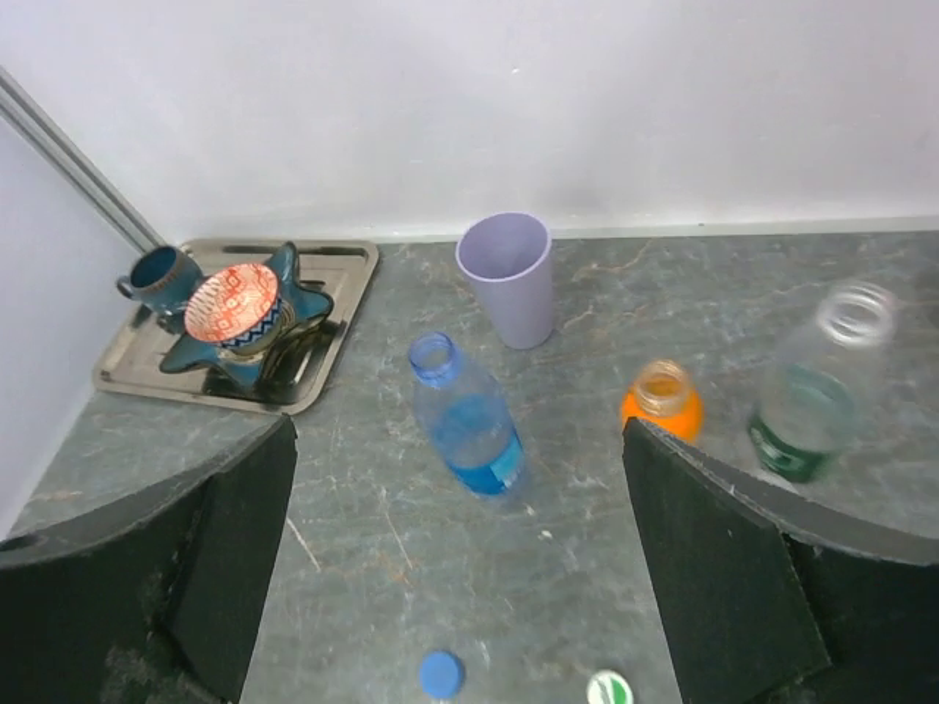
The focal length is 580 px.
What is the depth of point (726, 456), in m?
0.492
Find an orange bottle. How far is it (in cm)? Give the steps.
Location: (663, 396)
Edge pixels: (630, 388), (702, 407)
Size in pixels = sqrt((702 - 630)^2 + (407 - 388)^2) = 74 px
True size: about 5.9 cm
Distance from the camera = focal length * true size / size in pixels = 580 * 5.9 / 74 = 46.2 cm
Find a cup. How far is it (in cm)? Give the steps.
Location: (503, 253)
Edge pixels: (502, 213), (506, 345)
Size in pixels = sqrt((506 - 502)^2 + (345 - 213)^2) = 132 px
True size: about 13.4 cm
Distance from the camera = focal length * true size / size in pixels = 580 * 13.4 / 132 = 58.9 cm
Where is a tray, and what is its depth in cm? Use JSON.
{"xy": [333, 267], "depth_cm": 75.3}
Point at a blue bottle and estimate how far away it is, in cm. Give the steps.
Location: (461, 411)
Edge pixels: (429, 436), (500, 390)
Size in pixels = sqrt((500 - 429)^2 + (436 - 390)^2) = 85 px
True size: about 6.0 cm
Distance from the camera = focal length * true size / size in pixels = 580 * 6.0 / 85 = 40.9 cm
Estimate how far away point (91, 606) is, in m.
0.068
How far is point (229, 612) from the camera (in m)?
0.107
